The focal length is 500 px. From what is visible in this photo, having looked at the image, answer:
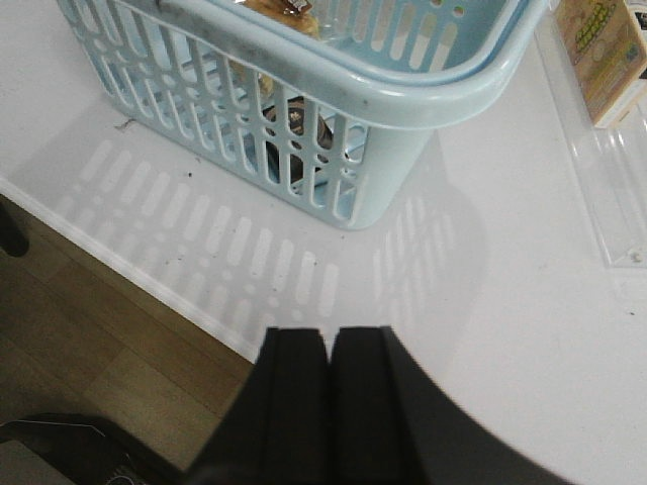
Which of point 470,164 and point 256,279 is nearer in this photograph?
point 256,279

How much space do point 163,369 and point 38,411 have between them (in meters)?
0.256

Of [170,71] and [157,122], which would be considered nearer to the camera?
[170,71]

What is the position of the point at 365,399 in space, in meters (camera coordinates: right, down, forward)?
(0.008, 0.030, 0.088)

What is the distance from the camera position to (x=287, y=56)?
0.218m

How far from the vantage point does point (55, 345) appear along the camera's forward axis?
1113 mm

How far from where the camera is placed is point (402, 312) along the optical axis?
36.4cm

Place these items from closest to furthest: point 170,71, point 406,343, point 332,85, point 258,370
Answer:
point 258,370
point 332,85
point 170,71
point 406,343

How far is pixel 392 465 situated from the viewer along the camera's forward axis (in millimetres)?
73

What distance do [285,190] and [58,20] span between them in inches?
11.49

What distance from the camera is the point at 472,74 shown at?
22.3 cm

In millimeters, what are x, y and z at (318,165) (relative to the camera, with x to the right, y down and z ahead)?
(-1, -42, 317)

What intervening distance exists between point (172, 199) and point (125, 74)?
0.096m

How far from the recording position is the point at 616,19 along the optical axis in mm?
428

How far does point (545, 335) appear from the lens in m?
0.364

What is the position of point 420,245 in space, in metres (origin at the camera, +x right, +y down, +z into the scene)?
(0.078, 0.011, 0.391)

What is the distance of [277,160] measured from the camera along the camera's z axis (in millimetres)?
367

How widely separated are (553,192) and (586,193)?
0.030 metres

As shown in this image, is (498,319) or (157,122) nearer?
(498,319)

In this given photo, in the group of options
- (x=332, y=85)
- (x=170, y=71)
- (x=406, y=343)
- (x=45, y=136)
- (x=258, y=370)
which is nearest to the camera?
(x=258, y=370)

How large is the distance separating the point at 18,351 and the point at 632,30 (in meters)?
1.225

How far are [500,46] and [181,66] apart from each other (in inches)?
7.35

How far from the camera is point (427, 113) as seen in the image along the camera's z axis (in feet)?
0.715
